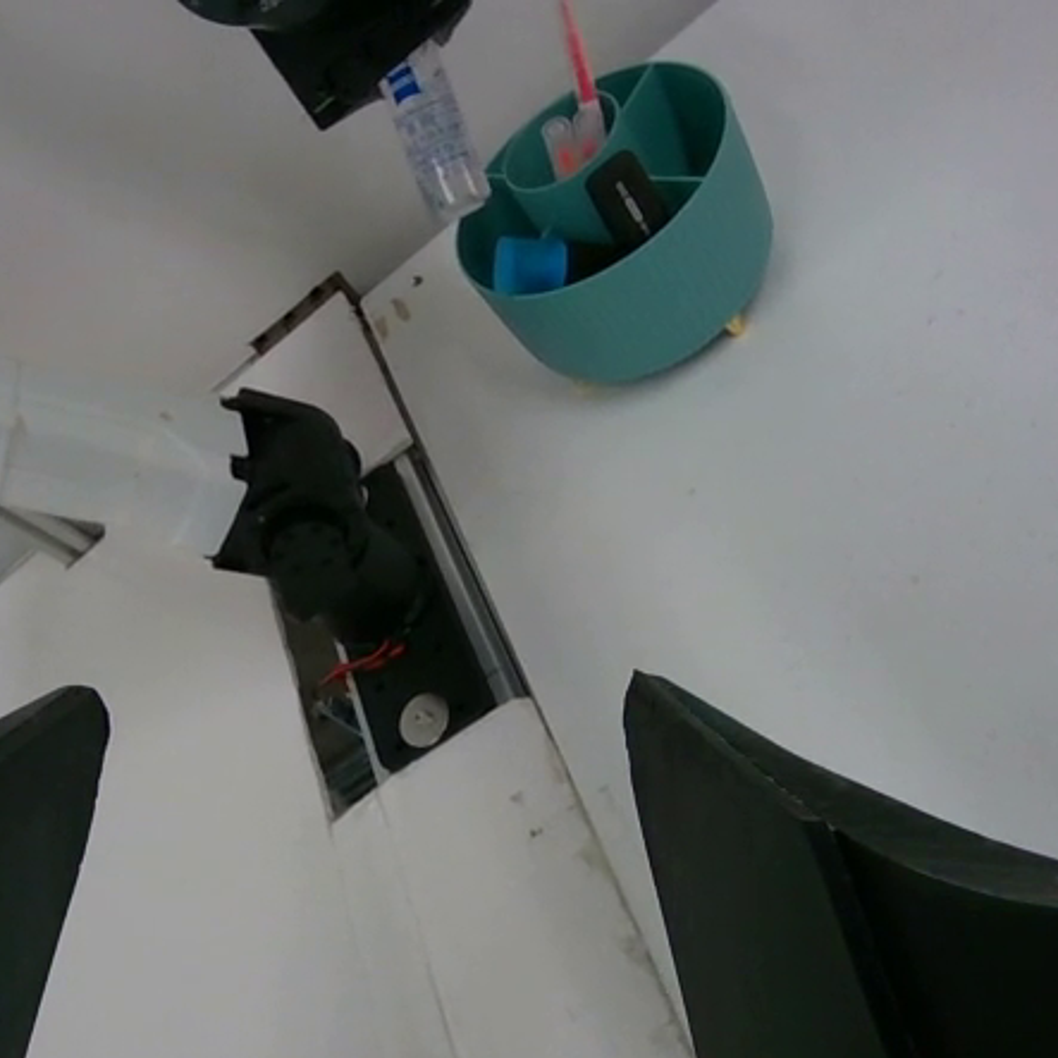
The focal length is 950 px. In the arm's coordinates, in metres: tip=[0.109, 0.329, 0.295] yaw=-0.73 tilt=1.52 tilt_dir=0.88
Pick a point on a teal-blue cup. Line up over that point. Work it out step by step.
Teal-blue cup: pixel (622, 323)
Going straight down, the gripper lands at: (830, 1010)
Offset right in the picture ≈ 0.001 m
Offset up in the picture ≈ 0.295 m
Picture right, in the arm's axes = (cos(yaw), sin(yaw)) = (cos(-0.73), sin(-0.73)) = (0.745, -0.667)
Picture up, in the arm's axes = (-sin(yaw), cos(yaw)) = (0.667, 0.745)
Move = offset right · picture right + offset up · picture up = 0.001 · (0.745, -0.667) + 0.295 · (0.667, 0.745) = (0.198, 0.219) m
Goal = tip + move = (0.109, 0.329) + (0.198, 0.219) = (0.307, 0.548) m
Length of the move = √(0.198² + 0.219²) = 0.295 m
Already lined up (within 0.02 m)? 0.295 ≥ 0.02, so no
